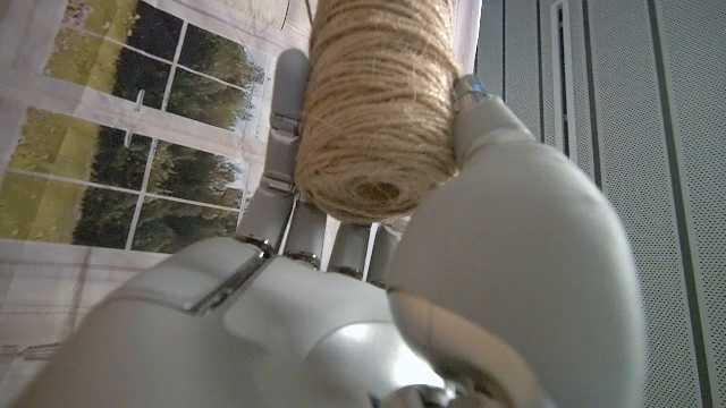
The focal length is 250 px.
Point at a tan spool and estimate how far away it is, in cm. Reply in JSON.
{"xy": [380, 103], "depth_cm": 8.5}
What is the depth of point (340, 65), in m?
0.091
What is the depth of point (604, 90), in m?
1.070
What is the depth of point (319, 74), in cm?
9.6
